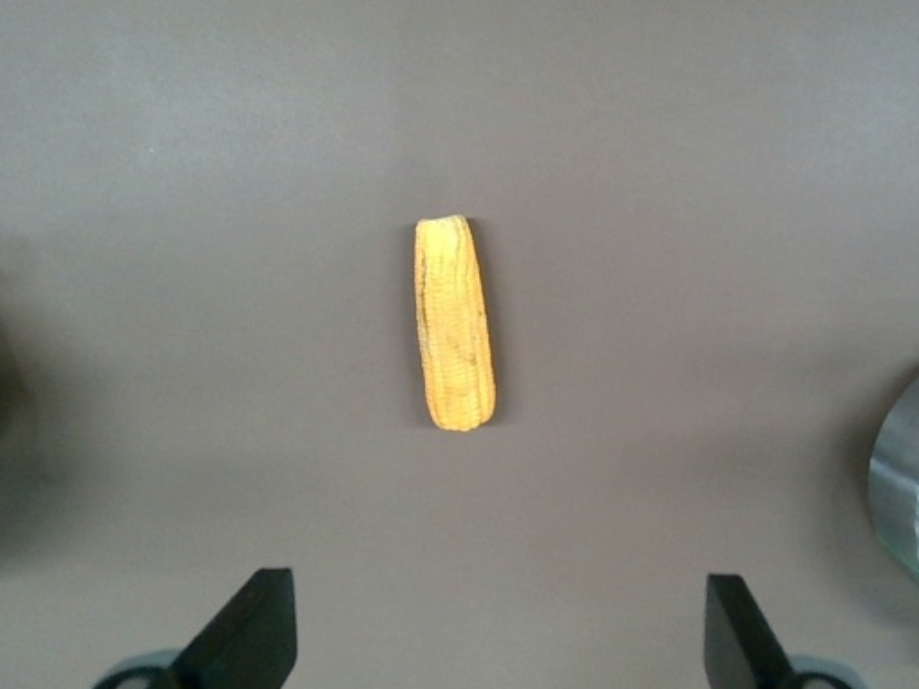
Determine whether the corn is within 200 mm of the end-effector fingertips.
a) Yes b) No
b
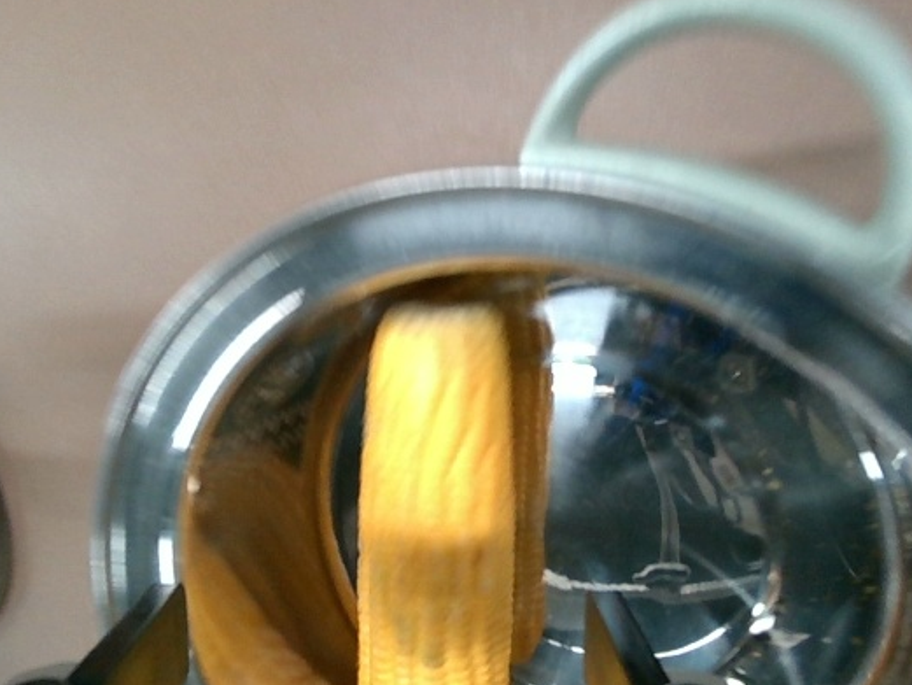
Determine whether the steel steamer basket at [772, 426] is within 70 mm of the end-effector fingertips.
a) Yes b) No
b
